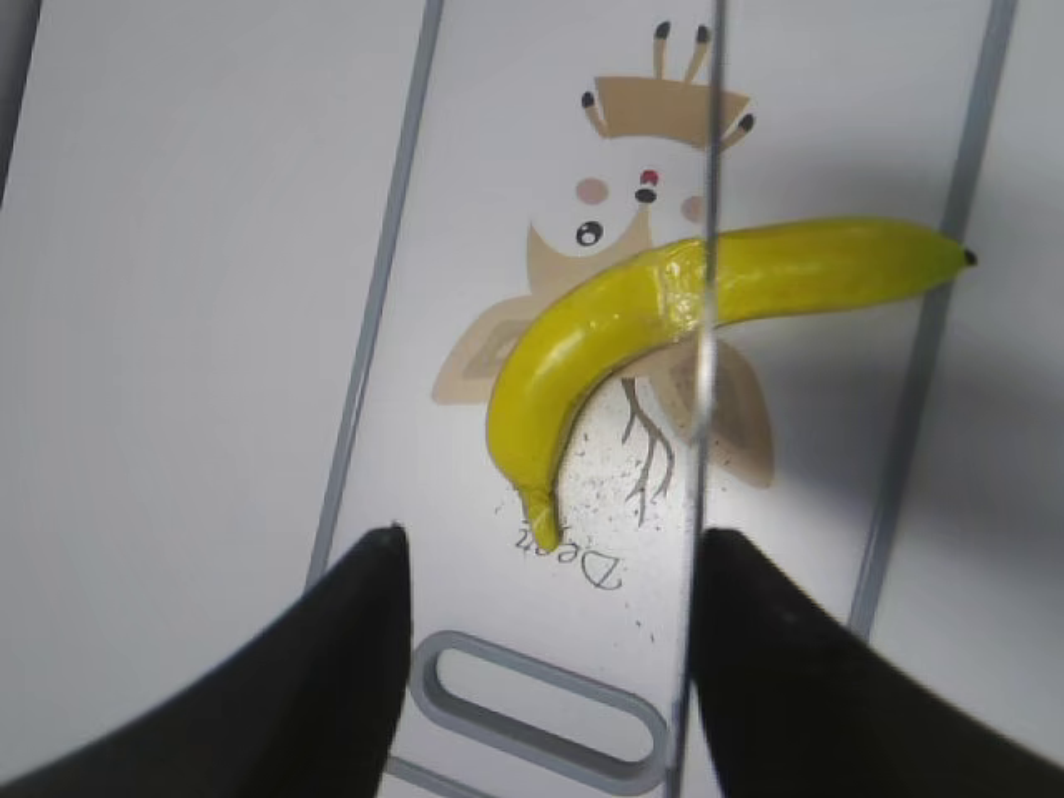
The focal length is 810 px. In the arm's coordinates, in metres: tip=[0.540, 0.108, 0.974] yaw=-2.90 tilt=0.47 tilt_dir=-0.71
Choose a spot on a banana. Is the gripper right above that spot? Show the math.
Banana: at (822, 265)
Spot straight below the gripper: (693, 469)
Offset right in the picture ≈ 0.044 m
Offset up in the picture ≈ 0.071 m
Picture right, in the arm's axes = (cos(yaw), sin(yaw)) = (cos(-2.90), sin(-2.90)) = (-0.971, -0.239)
Picture up, in the arm's axes = (-sin(yaw), cos(yaw)) = (0.239, -0.971)
Move = offset right × picture right + offset up × picture up = 0.044 × (-0.971, -0.239) + 0.071 × (0.239, -0.971) = (-0.026, -0.079) m
New position = tip + move = (0.540, 0.108) + (-0.026, -0.079) = (0.514, 0.029) m
Length of the move = √((-0.026)² + (-0.079)²) = 0.083 m
Lined up (within 0.02 m)? 0.083 ≥ 0.02, so no
